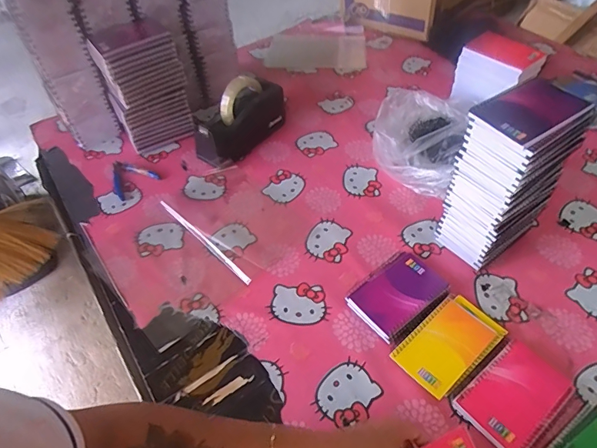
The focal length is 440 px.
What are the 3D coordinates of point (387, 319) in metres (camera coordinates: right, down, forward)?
(0.127, 0.137, 0.621)

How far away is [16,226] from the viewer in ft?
5.43

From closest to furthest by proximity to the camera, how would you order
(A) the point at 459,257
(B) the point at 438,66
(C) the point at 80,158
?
(A) the point at 459,257 < (C) the point at 80,158 < (B) the point at 438,66

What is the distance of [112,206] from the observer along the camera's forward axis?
32.59 inches

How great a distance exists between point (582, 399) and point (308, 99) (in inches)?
31.07

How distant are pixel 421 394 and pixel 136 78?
740 mm

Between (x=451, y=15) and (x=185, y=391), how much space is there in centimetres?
116.6

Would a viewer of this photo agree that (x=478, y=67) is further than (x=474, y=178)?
Yes

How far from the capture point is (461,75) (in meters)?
0.93

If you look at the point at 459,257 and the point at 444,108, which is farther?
the point at 444,108

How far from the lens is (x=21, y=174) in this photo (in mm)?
2358

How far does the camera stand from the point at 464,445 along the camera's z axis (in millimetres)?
486

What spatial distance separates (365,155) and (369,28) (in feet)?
1.93

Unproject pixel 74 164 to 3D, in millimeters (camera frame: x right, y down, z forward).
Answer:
(-474, -126, 920)

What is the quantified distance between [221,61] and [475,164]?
2.261 ft

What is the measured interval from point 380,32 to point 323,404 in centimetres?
107.6

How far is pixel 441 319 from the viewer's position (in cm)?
61.1

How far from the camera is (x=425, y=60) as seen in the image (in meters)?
1.15

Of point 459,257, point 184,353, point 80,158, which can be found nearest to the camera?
point 184,353

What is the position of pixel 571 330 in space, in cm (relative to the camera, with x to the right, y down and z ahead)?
(38.5, 15.0, 61.3)

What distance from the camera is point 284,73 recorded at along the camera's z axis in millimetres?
1152

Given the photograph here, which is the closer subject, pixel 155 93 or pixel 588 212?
pixel 588 212

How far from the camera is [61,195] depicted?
2.876 ft
